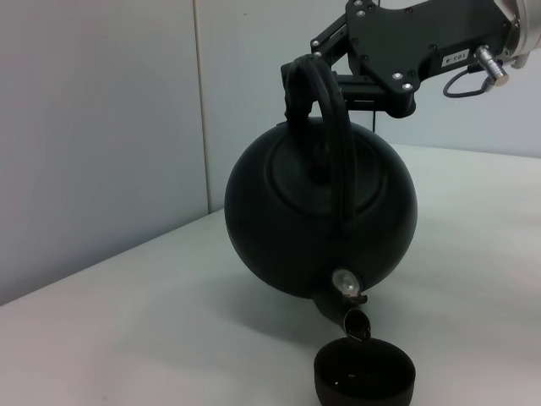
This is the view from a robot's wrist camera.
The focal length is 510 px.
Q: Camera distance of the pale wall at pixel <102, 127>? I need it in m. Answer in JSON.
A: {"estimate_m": 0.452}
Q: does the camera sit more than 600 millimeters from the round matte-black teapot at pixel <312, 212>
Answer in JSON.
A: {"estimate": false}
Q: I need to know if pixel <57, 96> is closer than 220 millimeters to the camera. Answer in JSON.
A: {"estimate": false}
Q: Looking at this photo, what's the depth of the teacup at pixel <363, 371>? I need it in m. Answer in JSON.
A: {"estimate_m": 0.292}
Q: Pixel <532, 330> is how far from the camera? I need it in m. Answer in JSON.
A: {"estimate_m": 0.342}
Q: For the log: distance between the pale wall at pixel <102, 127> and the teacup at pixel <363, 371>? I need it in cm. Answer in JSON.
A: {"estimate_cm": 30.1}
